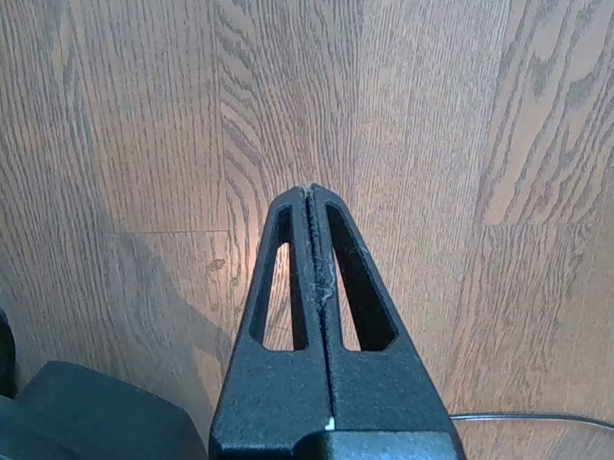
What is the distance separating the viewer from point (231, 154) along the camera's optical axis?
0.445 m

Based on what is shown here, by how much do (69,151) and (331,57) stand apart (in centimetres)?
26.2

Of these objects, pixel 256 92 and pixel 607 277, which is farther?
pixel 607 277

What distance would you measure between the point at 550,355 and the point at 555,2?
38.1 centimetres

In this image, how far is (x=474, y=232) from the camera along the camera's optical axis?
0.496 m

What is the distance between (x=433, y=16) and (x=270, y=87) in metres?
0.152

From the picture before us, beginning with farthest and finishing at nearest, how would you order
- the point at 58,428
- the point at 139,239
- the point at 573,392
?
the point at 573,392, the point at 139,239, the point at 58,428

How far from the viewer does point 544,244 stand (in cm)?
50.7

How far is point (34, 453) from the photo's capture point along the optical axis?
326 millimetres

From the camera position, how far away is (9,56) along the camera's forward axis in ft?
1.290

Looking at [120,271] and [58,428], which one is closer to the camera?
[58,428]

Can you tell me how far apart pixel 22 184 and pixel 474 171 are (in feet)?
1.458

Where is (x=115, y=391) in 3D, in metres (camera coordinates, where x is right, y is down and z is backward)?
(-0.203, 0.170, -0.482)

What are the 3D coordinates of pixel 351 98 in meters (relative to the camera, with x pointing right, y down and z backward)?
(0.039, -0.120, -0.430)

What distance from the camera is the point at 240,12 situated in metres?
0.393

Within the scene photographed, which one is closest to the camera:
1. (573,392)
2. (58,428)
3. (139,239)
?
(58,428)

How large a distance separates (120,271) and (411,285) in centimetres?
31.3

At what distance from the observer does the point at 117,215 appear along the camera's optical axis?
1.526 feet

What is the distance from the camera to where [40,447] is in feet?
1.096

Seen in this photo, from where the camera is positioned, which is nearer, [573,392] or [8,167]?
[8,167]

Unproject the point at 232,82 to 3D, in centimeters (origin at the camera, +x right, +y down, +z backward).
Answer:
(-6.8, -13.3, -41.8)

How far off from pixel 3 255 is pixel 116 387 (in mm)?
186

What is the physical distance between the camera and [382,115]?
0.439 m
